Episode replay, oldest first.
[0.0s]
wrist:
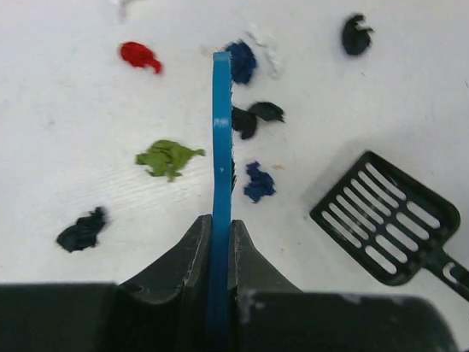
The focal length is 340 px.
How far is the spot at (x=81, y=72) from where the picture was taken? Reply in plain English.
37.9 centimeters, roughly.
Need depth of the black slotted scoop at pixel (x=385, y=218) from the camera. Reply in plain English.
35.7 centimeters.
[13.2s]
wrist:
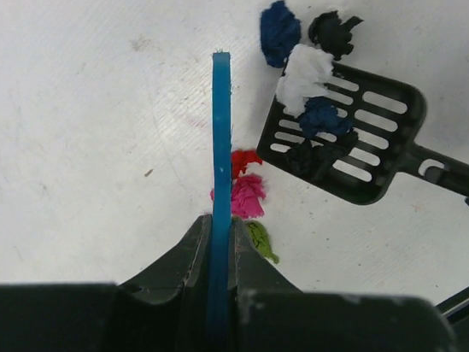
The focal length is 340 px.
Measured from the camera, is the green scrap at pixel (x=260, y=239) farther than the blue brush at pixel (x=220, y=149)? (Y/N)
Y
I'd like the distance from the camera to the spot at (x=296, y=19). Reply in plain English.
29.4 centimeters from the camera.
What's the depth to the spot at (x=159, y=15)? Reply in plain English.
31.4 centimeters or so.
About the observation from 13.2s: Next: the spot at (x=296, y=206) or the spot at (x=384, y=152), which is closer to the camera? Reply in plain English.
The spot at (x=384, y=152) is nearer the lens.
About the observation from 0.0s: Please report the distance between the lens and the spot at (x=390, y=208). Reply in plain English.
I'd say 35.8 centimeters.
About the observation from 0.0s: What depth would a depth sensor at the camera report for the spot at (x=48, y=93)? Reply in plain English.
37.7 centimeters.
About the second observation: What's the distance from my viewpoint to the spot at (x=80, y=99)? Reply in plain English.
About 34.4 centimeters from the camera.
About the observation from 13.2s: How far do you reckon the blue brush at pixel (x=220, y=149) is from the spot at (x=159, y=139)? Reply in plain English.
Roughly 22.7 centimeters in a straight line.
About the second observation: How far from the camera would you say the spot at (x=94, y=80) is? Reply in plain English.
Somewhere near 33.6 centimeters.
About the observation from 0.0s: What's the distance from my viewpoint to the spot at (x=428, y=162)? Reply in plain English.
Looks like 40.4 centimeters.
